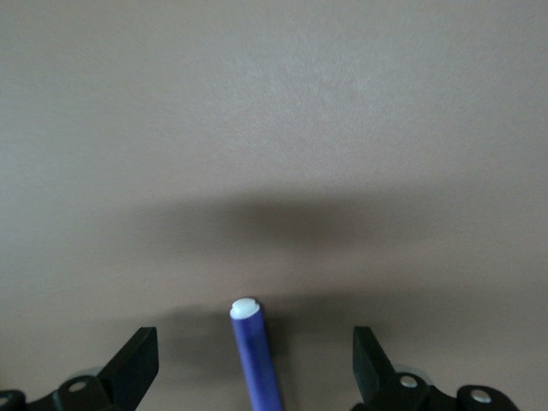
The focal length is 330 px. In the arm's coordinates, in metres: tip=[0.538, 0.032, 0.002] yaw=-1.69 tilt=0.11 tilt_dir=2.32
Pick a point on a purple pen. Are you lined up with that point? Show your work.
Purple pen: at (254, 353)
Where the gripper would land: (255, 334)
Error right in the image ≈ -0.001 m
Error up in the image ≈ -0.010 m
Image right, in the arm's axes = (cos(yaw), sin(yaw)) = (cos(-1.69), sin(-1.69)) = (-0.119, -0.993)
Image up, in the arm's axes = (-sin(yaw), cos(yaw)) = (0.993, -0.119)
Move = error right × image right + error up × image up = -0.001 × (-0.119, -0.993) + (-0.010) × (0.993, -0.119) = (-0.010, 0.002) m
Target = tip + move = (0.538, 0.032) + (-0.010, 0.002) = (0.528, 0.034) m
Length of the move = √((-0.010)² + 0.002²) = 0.010 m
Lined up (within 0.02 m)? 0.010 < 0.02, so yes
